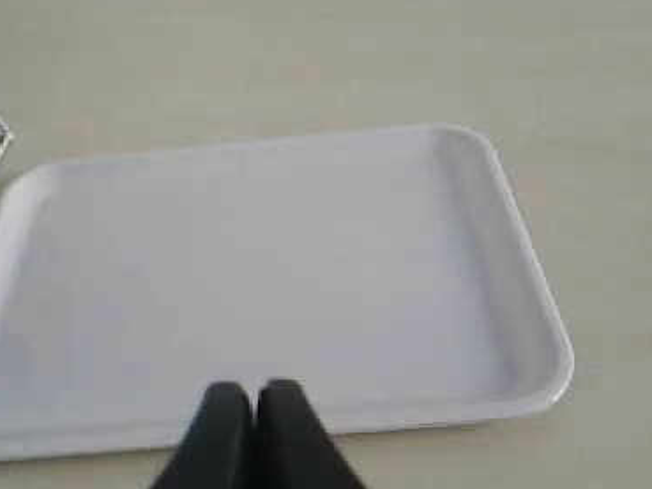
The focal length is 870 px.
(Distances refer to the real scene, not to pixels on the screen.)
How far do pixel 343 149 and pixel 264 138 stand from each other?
5.2cm

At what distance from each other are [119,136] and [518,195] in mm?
233

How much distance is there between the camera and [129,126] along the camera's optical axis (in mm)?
518

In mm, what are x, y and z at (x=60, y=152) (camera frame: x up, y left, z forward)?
(54, 156, 502)

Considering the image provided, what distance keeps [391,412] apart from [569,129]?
0.715ft

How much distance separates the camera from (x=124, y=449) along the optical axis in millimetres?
334

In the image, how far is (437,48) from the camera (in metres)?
0.561

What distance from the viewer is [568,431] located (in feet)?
1.101

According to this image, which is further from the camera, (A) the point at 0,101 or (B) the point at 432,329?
(A) the point at 0,101

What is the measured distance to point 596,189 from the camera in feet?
1.445

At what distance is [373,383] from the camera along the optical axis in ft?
1.154

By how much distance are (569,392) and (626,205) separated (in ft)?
0.398

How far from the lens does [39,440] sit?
0.339m

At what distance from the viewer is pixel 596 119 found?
48.6 centimetres

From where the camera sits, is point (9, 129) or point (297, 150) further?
point (9, 129)

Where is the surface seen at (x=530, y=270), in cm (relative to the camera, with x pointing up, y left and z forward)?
(-1.1, -8.9, 39.0)

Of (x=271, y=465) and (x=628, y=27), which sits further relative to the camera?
(x=628, y=27)

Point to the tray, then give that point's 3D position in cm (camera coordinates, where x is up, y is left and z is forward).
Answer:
(264, 267), at (-1.1, 2.9, 40.7)
